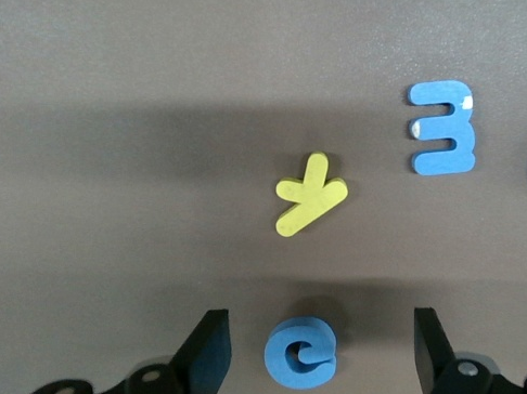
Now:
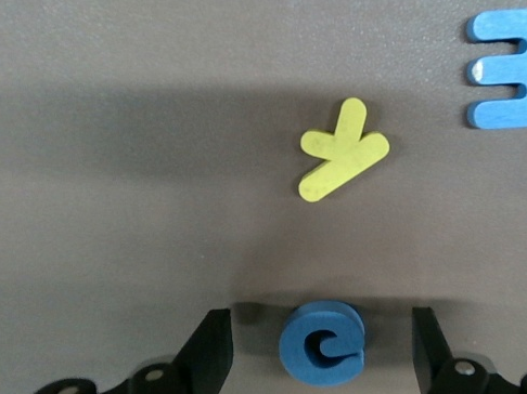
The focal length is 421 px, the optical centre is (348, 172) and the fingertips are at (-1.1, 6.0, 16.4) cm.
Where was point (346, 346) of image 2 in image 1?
[320, 354]
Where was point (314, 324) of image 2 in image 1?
[293, 336]
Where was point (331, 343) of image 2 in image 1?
[307, 352]
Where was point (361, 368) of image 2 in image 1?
[333, 371]
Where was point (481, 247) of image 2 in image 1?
[430, 268]
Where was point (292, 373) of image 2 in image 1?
[275, 378]
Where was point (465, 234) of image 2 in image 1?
[416, 258]
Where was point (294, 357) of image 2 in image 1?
[277, 364]
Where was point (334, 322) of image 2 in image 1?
[309, 334]
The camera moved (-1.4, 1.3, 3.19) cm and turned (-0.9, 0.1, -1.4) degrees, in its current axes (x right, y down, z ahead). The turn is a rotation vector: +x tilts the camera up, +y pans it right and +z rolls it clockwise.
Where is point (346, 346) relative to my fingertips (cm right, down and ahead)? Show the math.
Match in image 1: (320, 354)
Lens distortion: small
Corrected for the turn = (320, 354) rotated by (0.9, -0.1, 1.4) degrees = (315, 345)
Disparity in x = 315 - 346 = -31 px
Pixels from centre = 315 - 348 = -33 px
Depth = (focal length · move right - pixels from centre · move ahead) / disparity = (421 · (-1.4) - (-33) · 3.19) / (-31) = (-589.4 - (-105.27)) / (-31) = -484.13 / (-31) = 15.6 cm
Right of the camera = (x - centre x) · depth / focal length = (346 - 348) · 15.6 / 421 = -0.1 cm
Down from the camera = (y - centre y) · depth / focal length = (346 - 172) · 15.6 / 421 = 6.4 cm
Offset = (right, down, depth) - fingertips = (-0.1, 6.4, 15.6) - (-1.1, 6.0, 16.4) = (1.0, 0.4, -0.8) cm
Between the fingers? yes
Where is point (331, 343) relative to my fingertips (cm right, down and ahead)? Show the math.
Match in image 1: (307, 352)
Lens distortion: small
Corrected for the turn = (307, 352) rotated by (0.9, -0.1, 1.4) degrees = (302, 343)
Disparity in x = 302 - 331 = -29 px
Pixels from centre = 302 - 348 = -46 px
Depth = (focal length · move right - pixels from centre · move ahead) / disparity = (421 · (-1.4) - (-46) · 3.19) / (-29) = (-589.4 - (-146.74)) / (-29) = -442.66 / (-29) = 15.3 cm
Right of the camera = (x - centre x) · depth / focal length = (331 - 348) · 15.3 / 421 = -0.6 cm
Down from the camera = (y - centre y) · depth / focal length = (343 - 172) · 15.3 / 421 = 6.2 cm
Offset = (right, down, depth) - fingertips = (-0.6, 6.2, 15.3) - (-1.1, 6.0, 16.4) = (0.5, 0.2, -1.1) cm
Between the fingers? yes
